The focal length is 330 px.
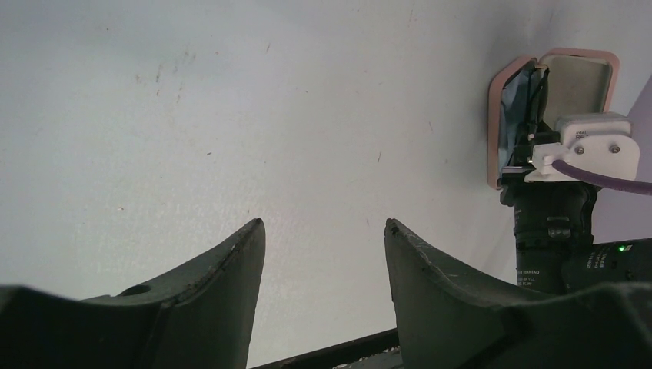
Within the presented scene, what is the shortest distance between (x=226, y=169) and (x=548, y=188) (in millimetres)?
272

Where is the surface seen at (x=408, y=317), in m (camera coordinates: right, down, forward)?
(0.025, 0.041, 0.102)

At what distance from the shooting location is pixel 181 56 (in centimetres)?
18.0

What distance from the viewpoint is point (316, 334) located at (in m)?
0.368

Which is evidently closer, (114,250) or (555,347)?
(555,347)

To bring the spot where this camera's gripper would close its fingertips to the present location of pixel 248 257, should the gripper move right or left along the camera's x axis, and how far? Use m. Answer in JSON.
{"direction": "left", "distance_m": 0.025}

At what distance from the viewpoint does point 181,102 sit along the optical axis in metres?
0.190

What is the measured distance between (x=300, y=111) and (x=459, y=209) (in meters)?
0.283

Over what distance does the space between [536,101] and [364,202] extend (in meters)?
0.225

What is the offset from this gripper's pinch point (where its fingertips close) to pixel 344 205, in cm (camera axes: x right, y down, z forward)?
(1.7, 0.0, 15.5)

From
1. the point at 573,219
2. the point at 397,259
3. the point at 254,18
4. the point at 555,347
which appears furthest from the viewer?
the point at 573,219

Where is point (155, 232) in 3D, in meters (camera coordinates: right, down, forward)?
(-0.112, 0.030, 0.215)

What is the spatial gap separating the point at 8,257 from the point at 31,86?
93 millimetres

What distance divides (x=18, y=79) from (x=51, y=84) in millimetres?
11

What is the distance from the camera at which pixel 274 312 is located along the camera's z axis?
1.026ft

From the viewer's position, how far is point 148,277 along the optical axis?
22.5 centimetres

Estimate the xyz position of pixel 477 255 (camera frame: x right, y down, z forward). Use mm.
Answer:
(238, 111, 524)

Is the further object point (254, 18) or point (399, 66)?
point (399, 66)

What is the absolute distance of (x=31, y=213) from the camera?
0.172 meters

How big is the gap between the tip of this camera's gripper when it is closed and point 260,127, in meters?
0.104

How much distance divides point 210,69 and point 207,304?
0.507 feet

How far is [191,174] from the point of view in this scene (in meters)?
0.211

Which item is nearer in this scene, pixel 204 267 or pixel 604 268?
pixel 204 267

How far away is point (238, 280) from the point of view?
0.333ft

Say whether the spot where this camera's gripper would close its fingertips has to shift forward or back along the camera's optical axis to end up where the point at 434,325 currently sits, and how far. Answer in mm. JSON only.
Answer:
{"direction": "back", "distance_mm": 71}

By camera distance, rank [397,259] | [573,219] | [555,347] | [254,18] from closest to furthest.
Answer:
[555,347], [397,259], [254,18], [573,219]

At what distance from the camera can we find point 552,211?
0.285 metres
